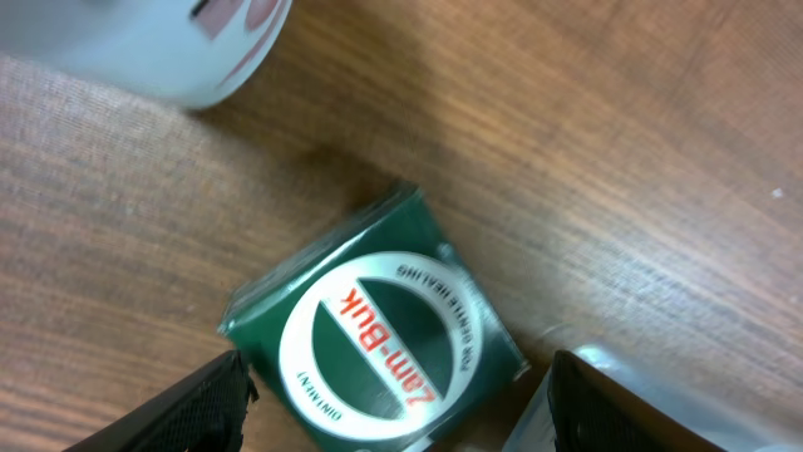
**Please indicate whether the gripper jaws are to the right or left of the white bottle in the image.**
right

**Considering the location of the white bottle at column 180, row 60, what displacement along the camera's left/right, up/down and forward/back would the green Zam-Buk box at column 366, row 330 need to reach it?**
2.9 cm left, 5.3 cm up and 2.9 cm back

